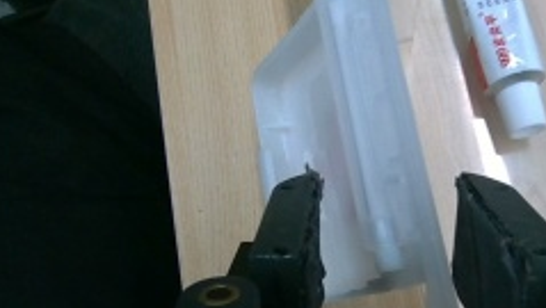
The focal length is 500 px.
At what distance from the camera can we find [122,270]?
0.23 meters

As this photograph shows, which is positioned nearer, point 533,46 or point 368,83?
point 368,83

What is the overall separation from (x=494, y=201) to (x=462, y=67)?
0.12m

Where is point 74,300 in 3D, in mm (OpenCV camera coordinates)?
(-80, 60, 213)

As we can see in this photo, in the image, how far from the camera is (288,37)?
0.434 ft

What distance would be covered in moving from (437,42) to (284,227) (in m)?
0.14

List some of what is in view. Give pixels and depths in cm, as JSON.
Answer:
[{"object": "white latch", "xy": [350, 167], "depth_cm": 9.2}]

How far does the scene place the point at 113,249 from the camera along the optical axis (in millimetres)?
230

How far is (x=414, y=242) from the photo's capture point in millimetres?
85

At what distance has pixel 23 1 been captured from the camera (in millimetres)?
479

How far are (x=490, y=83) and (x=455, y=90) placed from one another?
0.02 meters

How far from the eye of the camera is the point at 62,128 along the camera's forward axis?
242 millimetres

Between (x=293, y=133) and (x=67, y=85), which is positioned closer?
(x=293, y=133)

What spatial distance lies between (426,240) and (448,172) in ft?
0.33

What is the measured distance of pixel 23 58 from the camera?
0.846ft

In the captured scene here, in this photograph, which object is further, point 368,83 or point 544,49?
point 544,49

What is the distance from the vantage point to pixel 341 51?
9.5 cm

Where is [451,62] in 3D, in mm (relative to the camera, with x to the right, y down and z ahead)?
(70, -36, 189)
